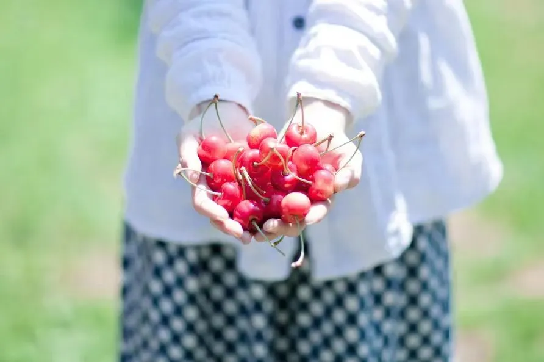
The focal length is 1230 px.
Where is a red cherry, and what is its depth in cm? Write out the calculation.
Position in the image: (300, 135)
Opposite edges: (285, 137), (316, 133)
Size in the image = √((316 − 285)² + (137 − 133)²) = 31 px
Actual size ≈ 2.3 cm
Distance = focal length × actual size ÷ size in the image = 1230 × 2.3 ÷ 31 = 91.3 cm
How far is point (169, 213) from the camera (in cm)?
107.9
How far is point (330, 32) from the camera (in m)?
0.973
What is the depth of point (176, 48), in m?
0.992
